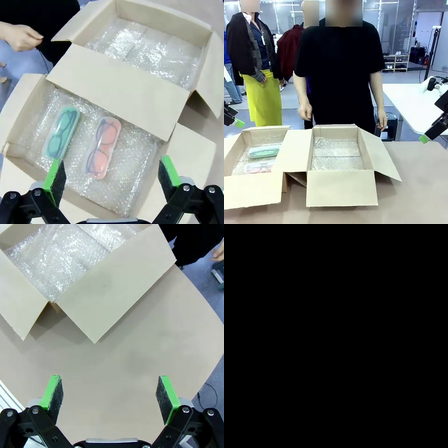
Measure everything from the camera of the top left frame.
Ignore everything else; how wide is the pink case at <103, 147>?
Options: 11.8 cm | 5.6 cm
5.6 cm
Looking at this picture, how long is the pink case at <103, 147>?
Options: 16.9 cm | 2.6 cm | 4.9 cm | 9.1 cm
16.9 cm
